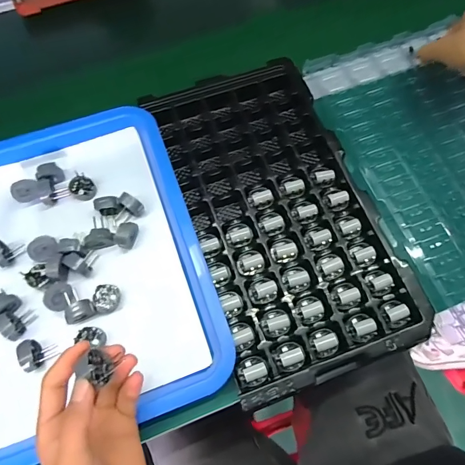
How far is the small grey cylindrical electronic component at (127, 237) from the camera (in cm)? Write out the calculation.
Opposite edges: (131, 222), (121, 247)
Real size ≈ 3.0 cm
Apparent size = √((131 − 121)² + (247 − 222)²) = 27 px
Focal length ≈ 370 px
Distance from the camera = focal length × real size ÷ apparent size = 370 × 3.0 ÷ 27 = 41.1 cm
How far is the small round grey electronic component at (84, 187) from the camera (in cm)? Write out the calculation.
Opposite edges: (72, 178), (93, 198)
Real size ≈ 3.2 cm
Apparent size = √((93 − 72)² + (198 − 178)²) = 29 px
Distance from the camera = focal length × real size ÷ apparent size = 370 × 3.2 ÷ 29 = 40.8 cm
